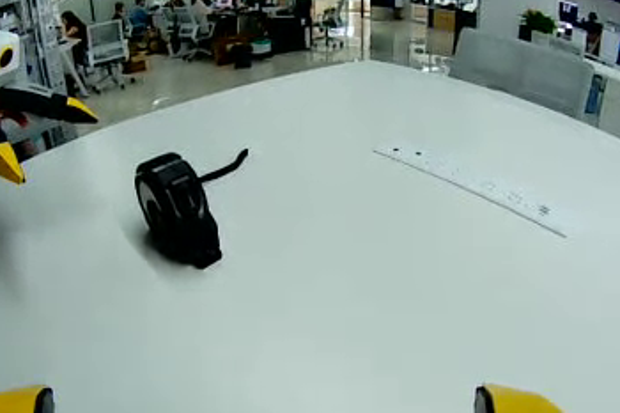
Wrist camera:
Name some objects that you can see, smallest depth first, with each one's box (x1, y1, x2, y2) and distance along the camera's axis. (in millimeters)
black tape measure: [135, 149, 248, 269], 313 mm
white ruler: [374, 144, 569, 238], 389 mm
office chair: [450, 28, 593, 119], 718 mm
green potted plant: [519, 9, 556, 41], 2360 mm
office chair: [87, 19, 128, 89], 3509 mm
office chair: [175, 7, 213, 62], 4598 mm
office chair: [152, 7, 172, 35], 5047 mm

